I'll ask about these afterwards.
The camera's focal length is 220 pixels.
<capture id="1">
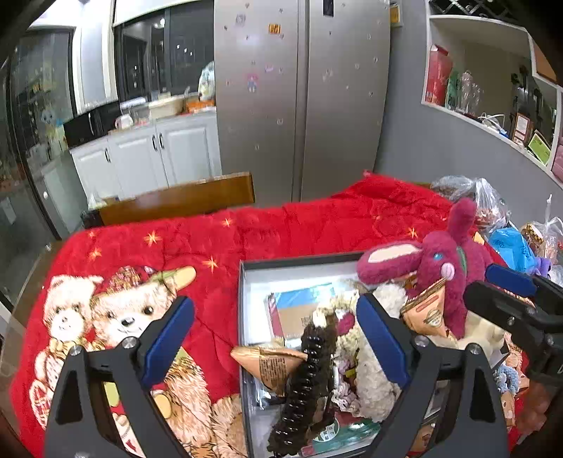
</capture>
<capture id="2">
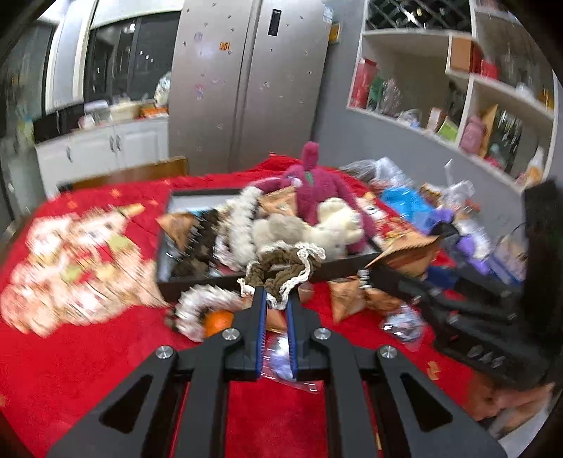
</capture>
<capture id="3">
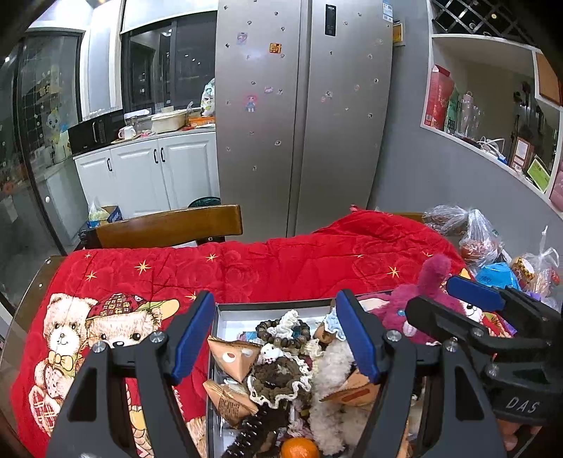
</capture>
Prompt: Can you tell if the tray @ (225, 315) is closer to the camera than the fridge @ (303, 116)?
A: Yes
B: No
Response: A

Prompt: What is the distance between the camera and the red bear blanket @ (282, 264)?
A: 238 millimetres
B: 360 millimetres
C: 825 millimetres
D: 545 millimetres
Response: B

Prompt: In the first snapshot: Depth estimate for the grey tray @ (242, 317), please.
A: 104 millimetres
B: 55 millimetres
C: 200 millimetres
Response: C

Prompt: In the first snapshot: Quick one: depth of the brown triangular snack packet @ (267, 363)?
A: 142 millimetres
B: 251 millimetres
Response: A

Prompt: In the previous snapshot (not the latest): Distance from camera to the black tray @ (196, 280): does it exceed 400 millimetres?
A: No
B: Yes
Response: A

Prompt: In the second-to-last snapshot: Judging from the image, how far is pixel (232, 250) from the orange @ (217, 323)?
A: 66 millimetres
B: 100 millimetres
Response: B

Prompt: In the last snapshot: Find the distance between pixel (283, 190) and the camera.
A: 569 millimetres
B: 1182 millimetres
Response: B

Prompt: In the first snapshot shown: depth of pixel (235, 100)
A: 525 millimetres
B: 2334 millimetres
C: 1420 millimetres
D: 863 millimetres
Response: D

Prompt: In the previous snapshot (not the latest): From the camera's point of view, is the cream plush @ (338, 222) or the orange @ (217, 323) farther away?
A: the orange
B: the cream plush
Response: B

